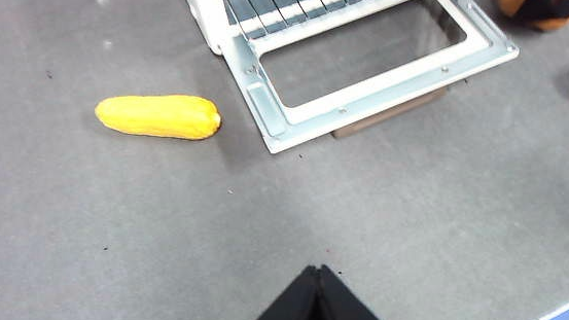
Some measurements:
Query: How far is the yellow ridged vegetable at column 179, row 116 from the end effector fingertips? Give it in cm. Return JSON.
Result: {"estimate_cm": 40.7}
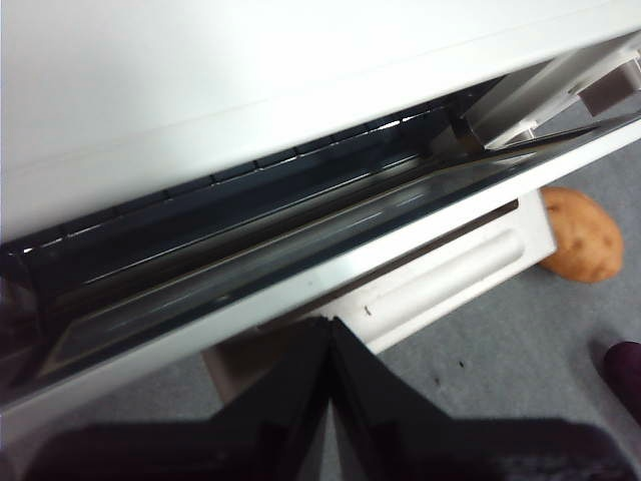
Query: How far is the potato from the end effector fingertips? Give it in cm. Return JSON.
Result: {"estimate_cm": 29.6}
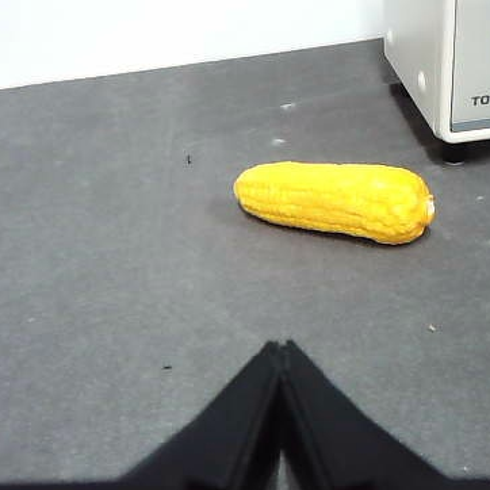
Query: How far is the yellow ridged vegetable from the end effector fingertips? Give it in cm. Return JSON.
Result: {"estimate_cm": 24.2}
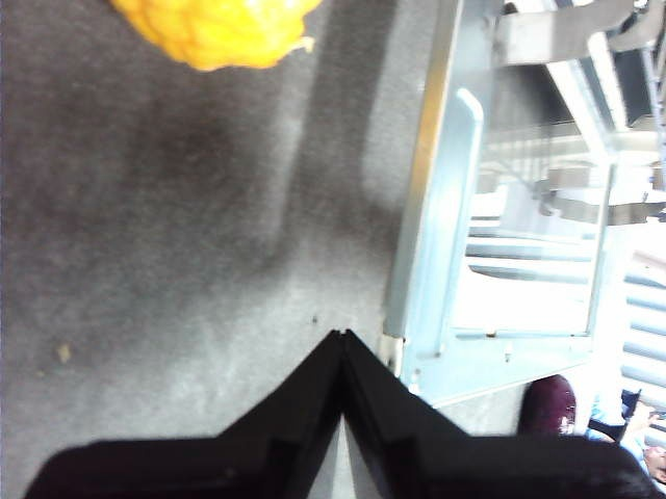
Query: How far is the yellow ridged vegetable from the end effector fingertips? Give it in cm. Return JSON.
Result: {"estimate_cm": 8.2}
